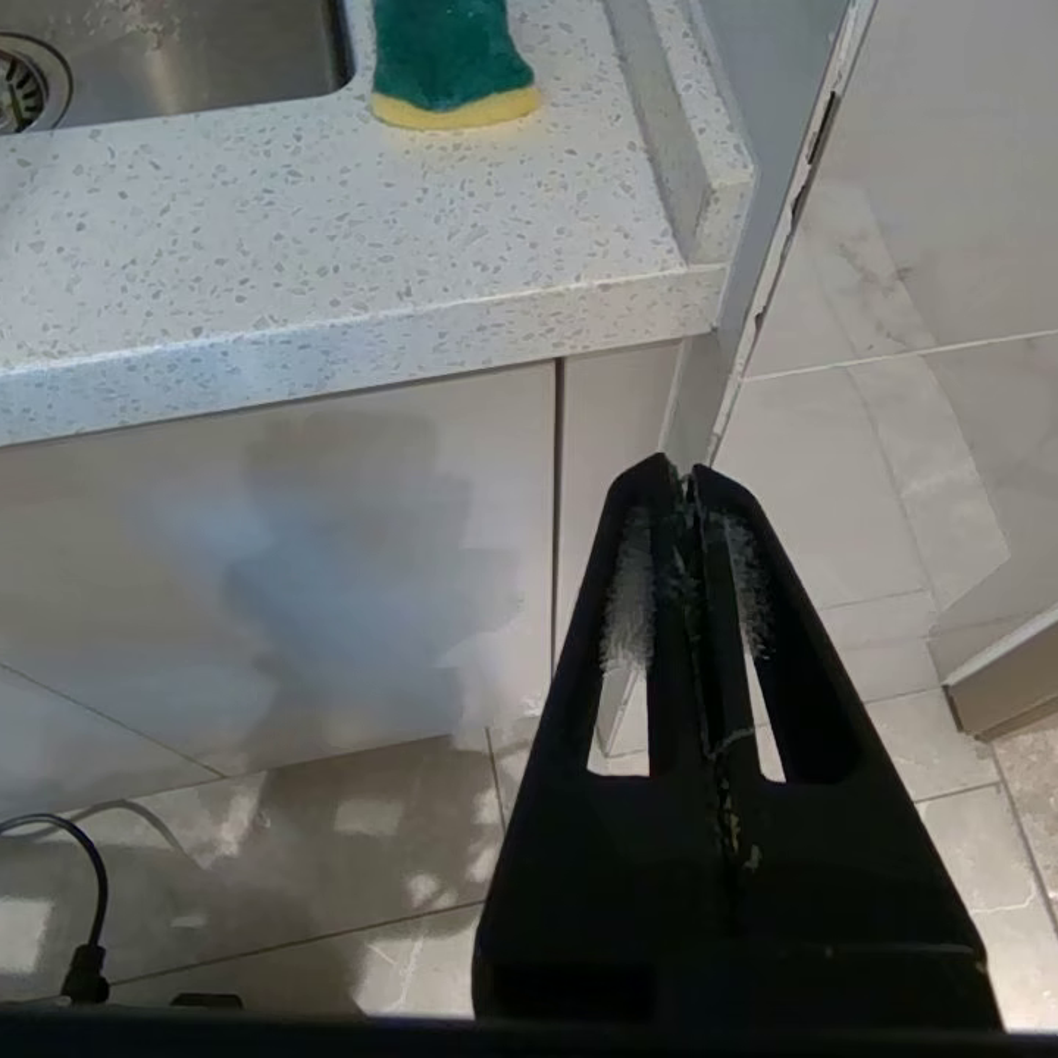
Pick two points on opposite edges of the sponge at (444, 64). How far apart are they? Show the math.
True span ~ 5.0 cm
Opposite edges: (376, 64), (528, 64)
Span in pixels = 528 - 376 = 152 px
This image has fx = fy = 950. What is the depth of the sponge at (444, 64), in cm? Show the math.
Depth = focal length * true span / span in pixels = 950 * 5.0 / 152 = 31.2 cm
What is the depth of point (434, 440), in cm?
40.4
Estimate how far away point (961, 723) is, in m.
0.963
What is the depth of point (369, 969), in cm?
90.5
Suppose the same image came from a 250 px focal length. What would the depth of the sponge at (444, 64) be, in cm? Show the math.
Depth = focal length * true span / span in pixels = 250 * 5.0 / 152 = 8.2 cm
